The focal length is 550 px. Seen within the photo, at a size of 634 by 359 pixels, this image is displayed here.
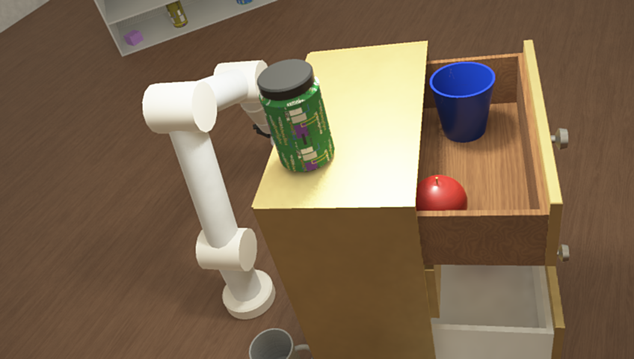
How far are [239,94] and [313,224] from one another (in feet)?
1.839

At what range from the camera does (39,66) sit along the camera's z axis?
2.505 metres

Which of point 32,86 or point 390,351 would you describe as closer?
point 390,351

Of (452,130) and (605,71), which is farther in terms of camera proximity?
(605,71)

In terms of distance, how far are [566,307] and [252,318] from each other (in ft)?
2.136

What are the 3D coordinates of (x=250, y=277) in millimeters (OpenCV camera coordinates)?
(-143, 212, 1195)

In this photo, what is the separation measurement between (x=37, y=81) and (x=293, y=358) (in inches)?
76.26

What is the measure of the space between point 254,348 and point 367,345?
340 mm

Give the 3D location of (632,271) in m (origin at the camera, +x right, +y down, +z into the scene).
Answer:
(0.637, 0.186, 1.117)

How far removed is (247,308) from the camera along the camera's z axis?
1210 millimetres

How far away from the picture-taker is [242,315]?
4.004 ft

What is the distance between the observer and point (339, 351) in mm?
829

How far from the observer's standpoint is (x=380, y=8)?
7.264 feet

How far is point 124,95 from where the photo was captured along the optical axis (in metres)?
2.132

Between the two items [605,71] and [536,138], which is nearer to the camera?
[536,138]

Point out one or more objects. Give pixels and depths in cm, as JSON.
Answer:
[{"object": "cup", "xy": [463, 110], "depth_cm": 76.4}, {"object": "jar", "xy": [296, 114], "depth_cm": 60.7}]

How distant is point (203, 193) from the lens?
104.5cm

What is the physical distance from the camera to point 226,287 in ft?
4.154
